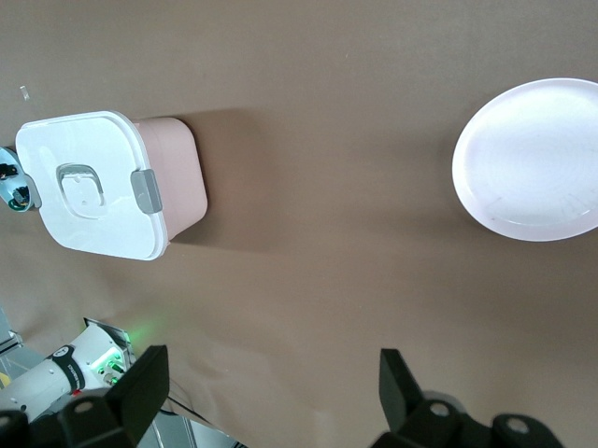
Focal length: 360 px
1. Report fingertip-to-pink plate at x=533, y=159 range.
39.8 cm.
